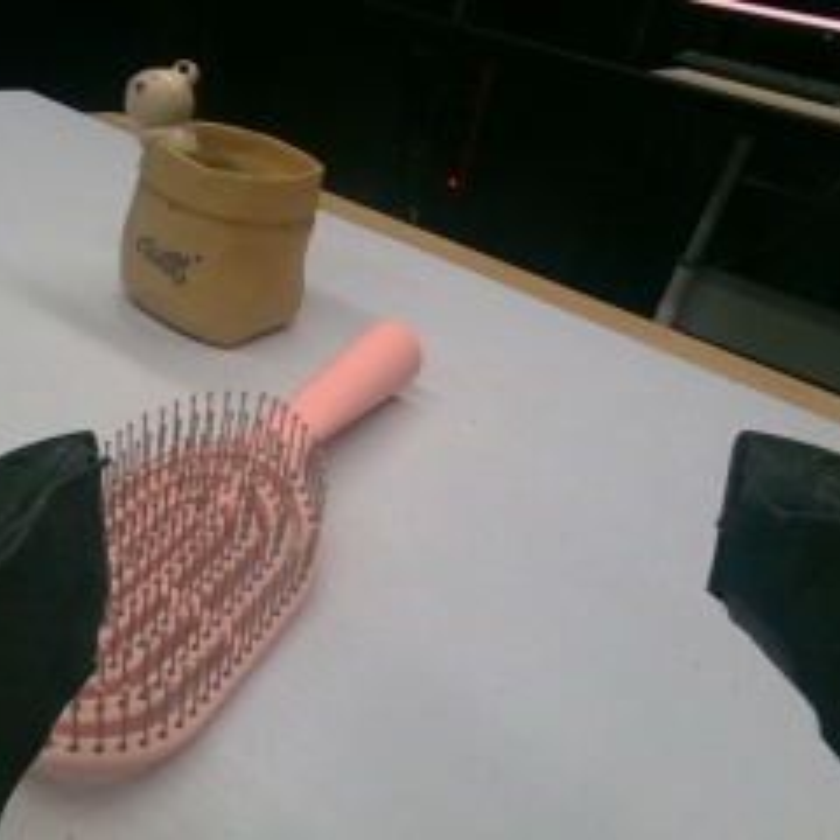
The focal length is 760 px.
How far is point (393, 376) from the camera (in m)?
0.300
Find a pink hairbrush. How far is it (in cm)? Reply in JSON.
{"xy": [211, 477], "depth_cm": 23.4}
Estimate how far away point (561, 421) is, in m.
0.337
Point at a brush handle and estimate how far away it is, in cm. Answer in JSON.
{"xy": [369, 372], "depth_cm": 28.8}
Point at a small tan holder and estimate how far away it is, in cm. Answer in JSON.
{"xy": [218, 225], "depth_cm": 30.4}
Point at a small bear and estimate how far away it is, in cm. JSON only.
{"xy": [162, 85], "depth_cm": 30.0}
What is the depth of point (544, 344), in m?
0.405
